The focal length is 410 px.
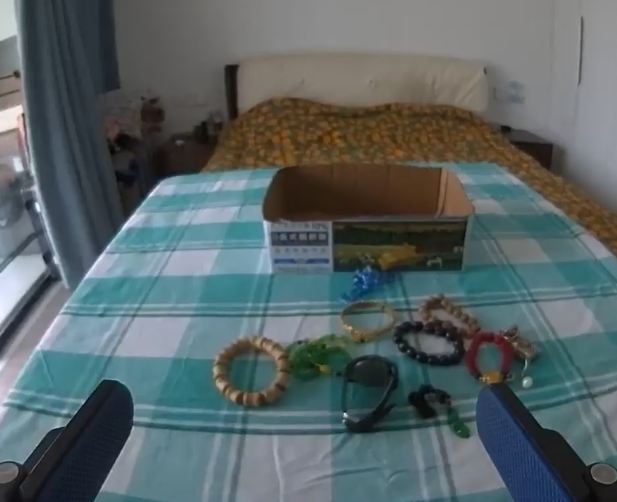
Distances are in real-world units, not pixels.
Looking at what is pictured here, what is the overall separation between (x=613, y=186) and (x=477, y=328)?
241.3 centimetres

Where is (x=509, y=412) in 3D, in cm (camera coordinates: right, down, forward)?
(5.1, 4.0, 8.9)

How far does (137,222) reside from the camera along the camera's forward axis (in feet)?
2.48

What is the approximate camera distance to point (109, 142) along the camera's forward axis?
2.10 m

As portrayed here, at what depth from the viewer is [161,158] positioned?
8.400ft

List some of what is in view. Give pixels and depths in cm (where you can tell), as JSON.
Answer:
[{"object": "teal checked tablecloth", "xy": [187, 467], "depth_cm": 30.2}, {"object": "black watch", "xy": [370, 390], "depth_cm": 37.7}, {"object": "tan wooden bead bracelet", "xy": [250, 380]}, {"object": "red bracelet", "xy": [489, 358]}, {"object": "open cardboard box", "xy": [368, 217]}, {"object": "blue curtain", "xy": [60, 27], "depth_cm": 150.6}]

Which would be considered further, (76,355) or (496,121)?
(496,121)

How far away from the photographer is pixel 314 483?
0.29 metres

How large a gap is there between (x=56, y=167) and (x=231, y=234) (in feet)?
4.93

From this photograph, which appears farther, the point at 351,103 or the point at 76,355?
the point at 351,103

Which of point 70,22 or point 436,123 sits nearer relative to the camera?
point 70,22

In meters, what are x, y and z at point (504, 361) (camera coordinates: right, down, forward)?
(0.207, 0.115, 0.387)

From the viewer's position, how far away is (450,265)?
1.799 ft

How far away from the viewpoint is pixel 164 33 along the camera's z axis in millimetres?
2387

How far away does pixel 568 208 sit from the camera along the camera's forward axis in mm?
1410

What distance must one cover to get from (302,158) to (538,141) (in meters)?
1.73

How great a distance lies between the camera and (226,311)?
498 millimetres

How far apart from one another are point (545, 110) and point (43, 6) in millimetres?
3315
